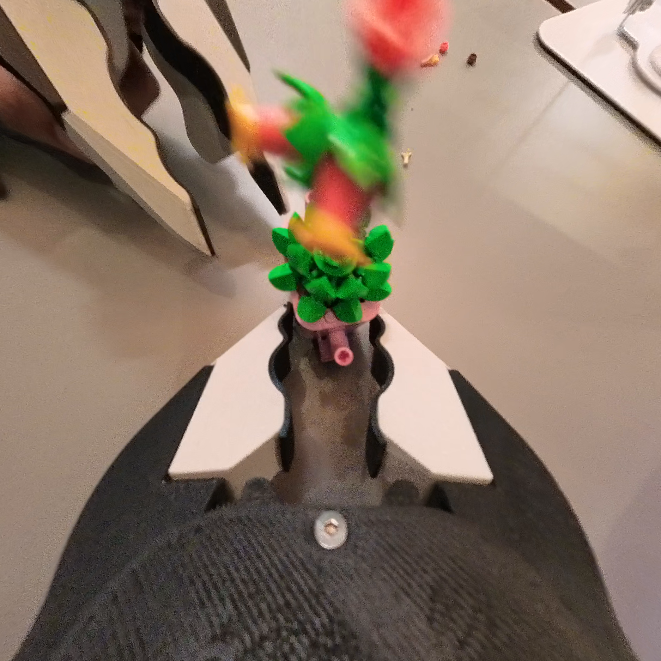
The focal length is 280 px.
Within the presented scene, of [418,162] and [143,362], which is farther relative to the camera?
[418,162]

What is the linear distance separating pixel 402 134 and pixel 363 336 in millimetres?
166

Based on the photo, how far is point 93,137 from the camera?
104 millimetres

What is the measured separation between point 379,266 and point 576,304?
161 mm

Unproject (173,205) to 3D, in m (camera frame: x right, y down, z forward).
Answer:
(-0.067, -0.053, 0.121)

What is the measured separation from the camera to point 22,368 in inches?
5.66

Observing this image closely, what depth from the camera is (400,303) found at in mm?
171

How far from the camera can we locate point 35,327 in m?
0.15

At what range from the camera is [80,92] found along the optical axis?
101 mm

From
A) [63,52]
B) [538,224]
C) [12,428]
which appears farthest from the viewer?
[538,224]

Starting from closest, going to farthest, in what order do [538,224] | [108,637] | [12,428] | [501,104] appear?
[108,637], [12,428], [538,224], [501,104]

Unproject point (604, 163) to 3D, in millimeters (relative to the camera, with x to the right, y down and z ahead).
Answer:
(213, -130, 221)

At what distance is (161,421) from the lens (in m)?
0.07

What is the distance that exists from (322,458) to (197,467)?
0.09 metres

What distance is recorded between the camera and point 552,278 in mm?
184

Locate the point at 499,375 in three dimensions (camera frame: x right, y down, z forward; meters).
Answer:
(0.096, 0.025, 0.160)

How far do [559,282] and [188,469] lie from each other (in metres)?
0.23

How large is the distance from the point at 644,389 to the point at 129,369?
287 millimetres

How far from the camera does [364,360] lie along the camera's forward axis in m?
0.16

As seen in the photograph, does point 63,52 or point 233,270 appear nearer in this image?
point 63,52

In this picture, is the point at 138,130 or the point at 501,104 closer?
the point at 138,130

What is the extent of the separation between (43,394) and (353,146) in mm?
180

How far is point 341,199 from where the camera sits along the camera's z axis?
0.08 m
